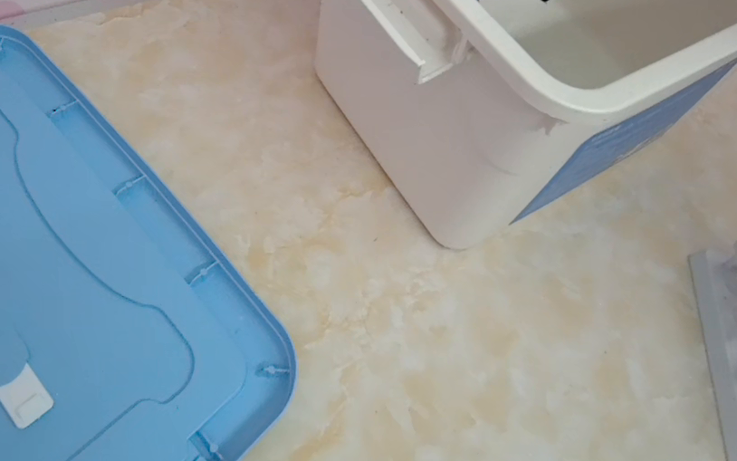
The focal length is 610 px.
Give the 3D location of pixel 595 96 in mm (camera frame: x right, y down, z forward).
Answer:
(100, -57, 272)

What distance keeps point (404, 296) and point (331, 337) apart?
5.6cm

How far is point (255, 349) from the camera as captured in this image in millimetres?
356

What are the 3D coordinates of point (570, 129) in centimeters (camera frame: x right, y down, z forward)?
(9.9, -4.8, 30.3)

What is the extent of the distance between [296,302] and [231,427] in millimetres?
80

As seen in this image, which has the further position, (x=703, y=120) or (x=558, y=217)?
(x=703, y=120)

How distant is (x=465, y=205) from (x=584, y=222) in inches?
5.46

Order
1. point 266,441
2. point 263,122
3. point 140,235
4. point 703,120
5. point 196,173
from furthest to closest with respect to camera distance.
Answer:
1. point 703,120
2. point 263,122
3. point 196,173
4. point 140,235
5. point 266,441

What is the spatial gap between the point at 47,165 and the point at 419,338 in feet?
0.843

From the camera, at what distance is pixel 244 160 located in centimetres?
42.3

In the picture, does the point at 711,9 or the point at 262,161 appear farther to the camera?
the point at 711,9

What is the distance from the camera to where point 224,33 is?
477 millimetres

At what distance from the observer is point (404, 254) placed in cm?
41.6

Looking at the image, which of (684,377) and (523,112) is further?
(684,377)

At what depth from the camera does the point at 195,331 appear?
0.349 metres

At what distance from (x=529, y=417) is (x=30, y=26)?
17.50 inches

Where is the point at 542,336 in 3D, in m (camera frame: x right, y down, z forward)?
(0.112, 0.063, 0.411)

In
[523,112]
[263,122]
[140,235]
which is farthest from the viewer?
[263,122]

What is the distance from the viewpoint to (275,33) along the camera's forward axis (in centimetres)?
49.2

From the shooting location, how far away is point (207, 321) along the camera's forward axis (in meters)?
0.353

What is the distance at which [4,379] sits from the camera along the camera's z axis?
31.2 centimetres

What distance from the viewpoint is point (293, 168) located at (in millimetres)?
429

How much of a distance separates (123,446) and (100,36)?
28.6cm
